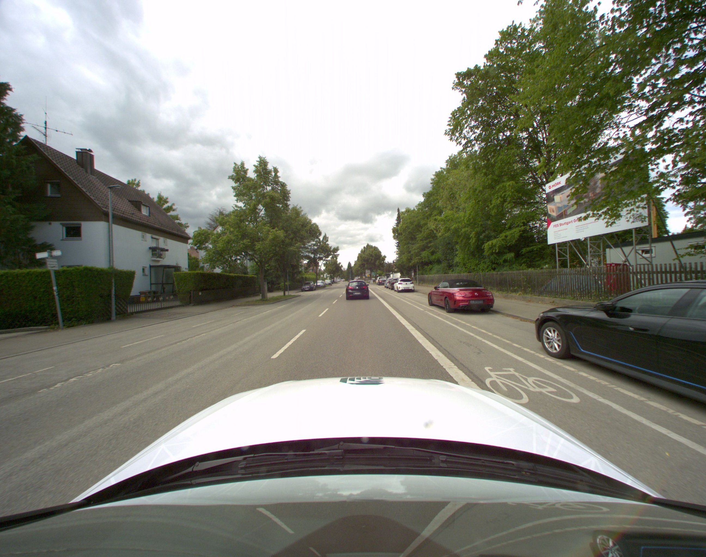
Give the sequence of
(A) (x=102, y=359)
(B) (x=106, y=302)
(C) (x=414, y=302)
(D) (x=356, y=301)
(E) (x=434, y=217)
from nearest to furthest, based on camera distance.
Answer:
(A) (x=102, y=359), (B) (x=106, y=302), (C) (x=414, y=302), (D) (x=356, y=301), (E) (x=434, y=217)

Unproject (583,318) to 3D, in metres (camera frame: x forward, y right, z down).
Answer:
(4.25, 3.63, 0.65)

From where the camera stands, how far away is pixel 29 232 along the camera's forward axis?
1533cm

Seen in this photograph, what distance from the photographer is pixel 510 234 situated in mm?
15674

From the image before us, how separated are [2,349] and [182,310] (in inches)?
335

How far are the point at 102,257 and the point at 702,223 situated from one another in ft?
91.1

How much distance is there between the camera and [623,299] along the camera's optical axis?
153 inches

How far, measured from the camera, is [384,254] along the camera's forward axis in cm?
6553

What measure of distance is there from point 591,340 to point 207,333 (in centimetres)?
968

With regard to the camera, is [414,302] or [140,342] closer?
[140,342]

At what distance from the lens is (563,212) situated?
12297mm

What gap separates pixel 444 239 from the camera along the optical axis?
1049 inches

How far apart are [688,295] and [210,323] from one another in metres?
12.8

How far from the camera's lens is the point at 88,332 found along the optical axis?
9724mm

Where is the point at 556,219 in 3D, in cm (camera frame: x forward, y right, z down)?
(1268, 955, -273)

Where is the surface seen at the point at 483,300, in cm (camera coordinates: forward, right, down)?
(1048, 498, 92)

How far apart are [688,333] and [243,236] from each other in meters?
20.0

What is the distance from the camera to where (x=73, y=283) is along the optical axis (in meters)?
10.9

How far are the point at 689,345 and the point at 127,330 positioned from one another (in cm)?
1461

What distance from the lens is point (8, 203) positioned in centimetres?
1348

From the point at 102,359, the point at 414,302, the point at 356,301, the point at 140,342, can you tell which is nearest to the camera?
the point at 102,359

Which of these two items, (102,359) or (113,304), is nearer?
(102,359)
